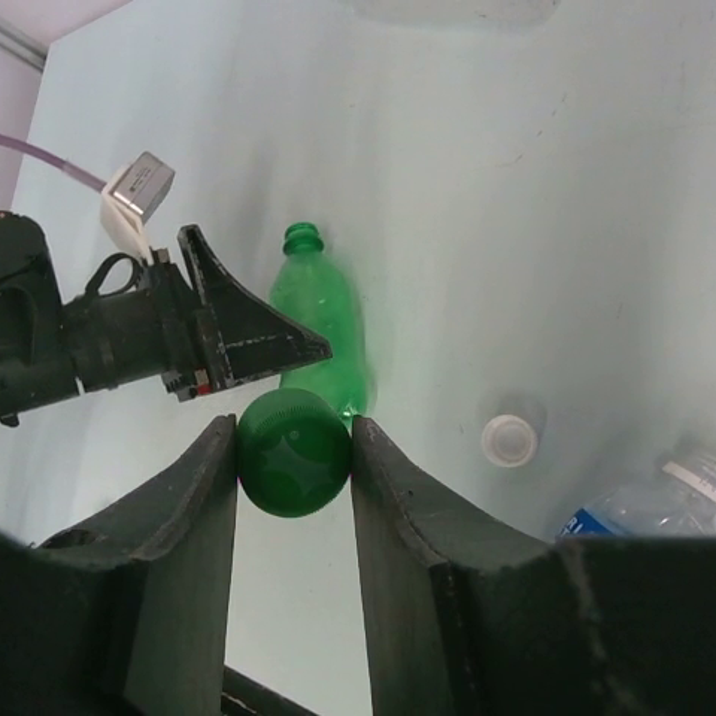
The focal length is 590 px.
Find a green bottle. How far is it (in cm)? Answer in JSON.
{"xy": [312, 291], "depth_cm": 42.2}
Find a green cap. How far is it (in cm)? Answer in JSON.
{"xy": [291, 436], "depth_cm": 13.8}
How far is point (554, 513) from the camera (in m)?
0.335
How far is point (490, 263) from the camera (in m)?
0.389
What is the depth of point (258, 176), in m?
0.541
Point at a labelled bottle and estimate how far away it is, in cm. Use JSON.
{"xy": [692, 491], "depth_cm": 26.2}
